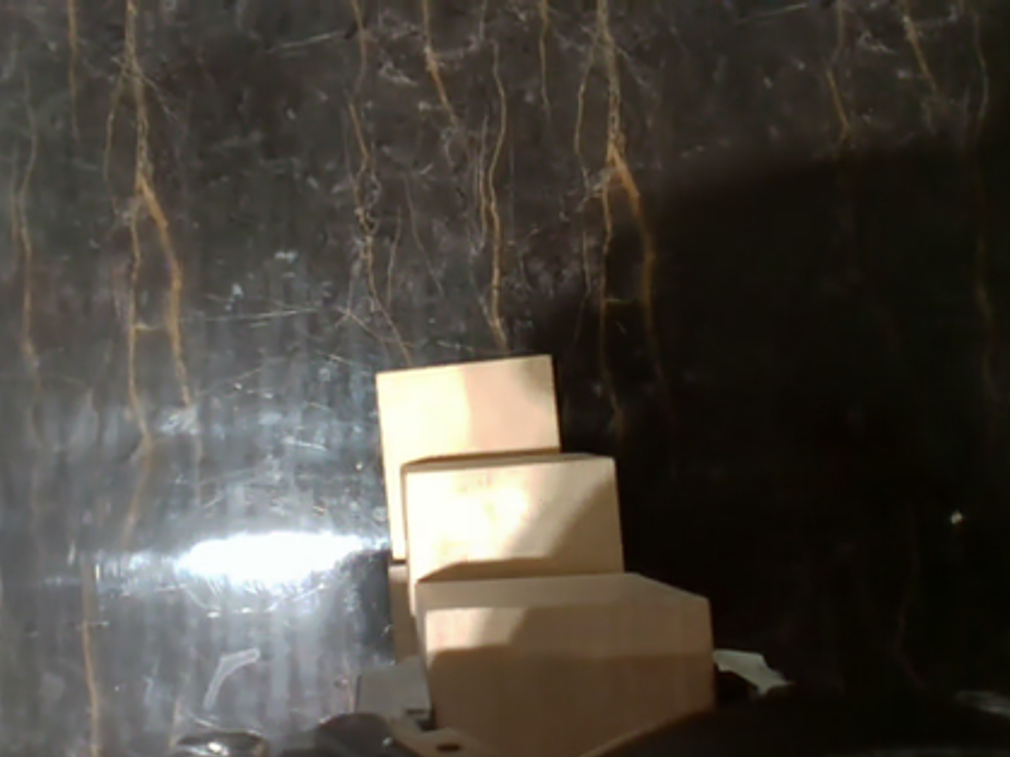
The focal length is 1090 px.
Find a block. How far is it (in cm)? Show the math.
Pixel: (567, 654)
Opposite edges: (430, 678), (712, 668)
Size in pixels = sqrt((712 - 430)**2 + (678 - 668)**2) = 282 px
Physical size ~ 4.5 cm
Distance from the camera = focal length * physical size / size in pixels = 1090 * 4.5 / 282 = 17.4 cm
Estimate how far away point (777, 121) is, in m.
0.338
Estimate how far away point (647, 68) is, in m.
0.340
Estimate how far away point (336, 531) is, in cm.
33.9
